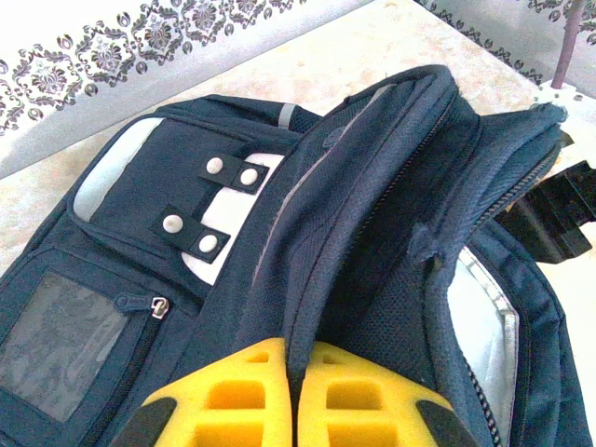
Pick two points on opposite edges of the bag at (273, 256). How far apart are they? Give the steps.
Real span: about 40.1 cm
Edge pixels: (19, 256), (528, 256)
Apparent span = 528 - 19 = 509 px
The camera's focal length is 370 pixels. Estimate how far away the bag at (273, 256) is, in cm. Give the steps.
Distance from the camera = focal length * real span / apparent span = 370 * 40.1 / 509 = 29.1 cm
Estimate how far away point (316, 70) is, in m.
0.484
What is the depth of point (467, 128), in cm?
9.5
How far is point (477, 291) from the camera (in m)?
0.285
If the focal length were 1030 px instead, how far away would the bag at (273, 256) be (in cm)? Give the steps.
Distance from the camera = focal length * real span / apparent span = 1030 * 40.1 / 509 = 81.1 cm
